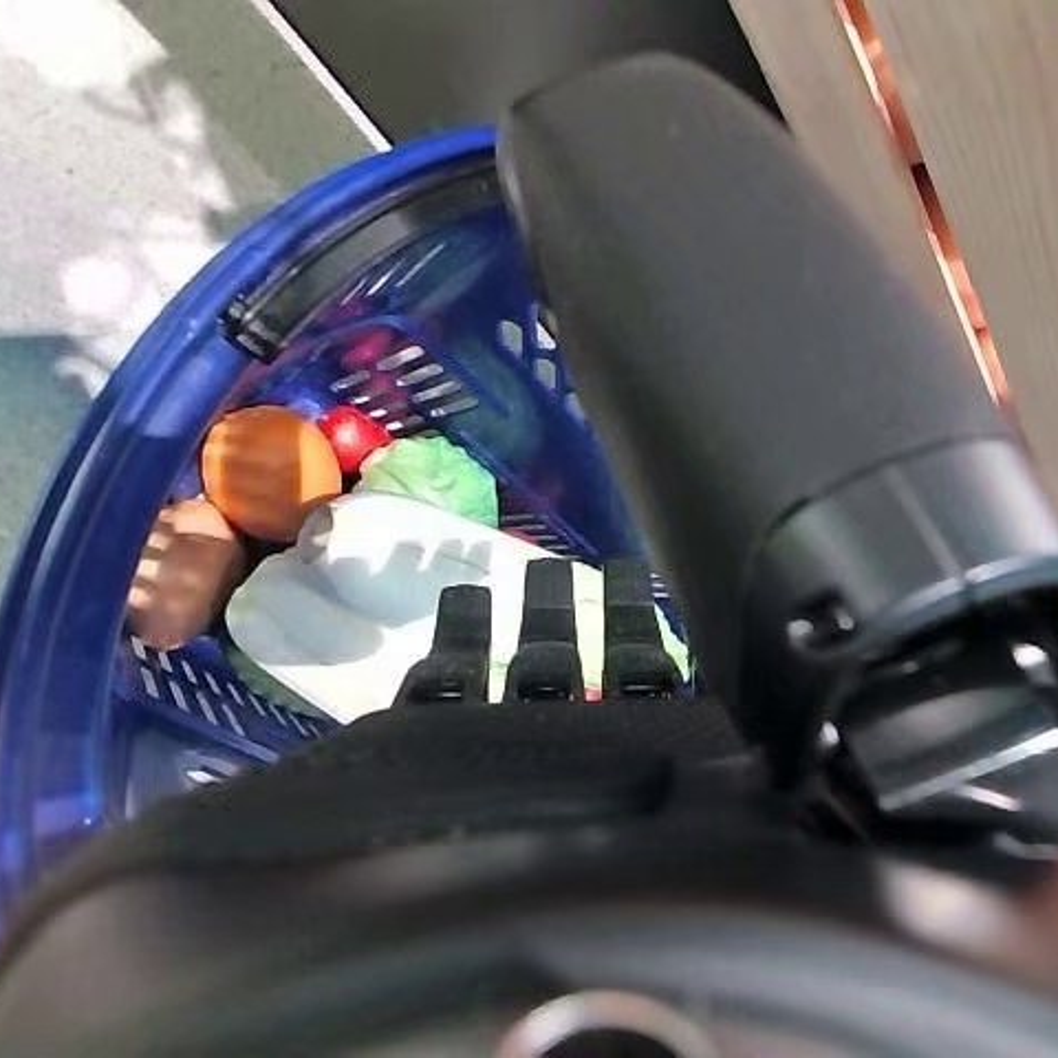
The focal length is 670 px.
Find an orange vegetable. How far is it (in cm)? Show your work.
Location: (270, 463)
Edge pixels: (223, 512), (312, 423)
Size in the image = sqrt((312 - 223)^2 + (512 - 423)^2) = 126 px
Physical size: about 6.1 cm
Distance = focal length * physical size / size in the image = 670 * 6.1 / 126 = 32.4 cm
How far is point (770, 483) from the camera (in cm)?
5.7
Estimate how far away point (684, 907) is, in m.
0.051
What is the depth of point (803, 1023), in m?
0.046
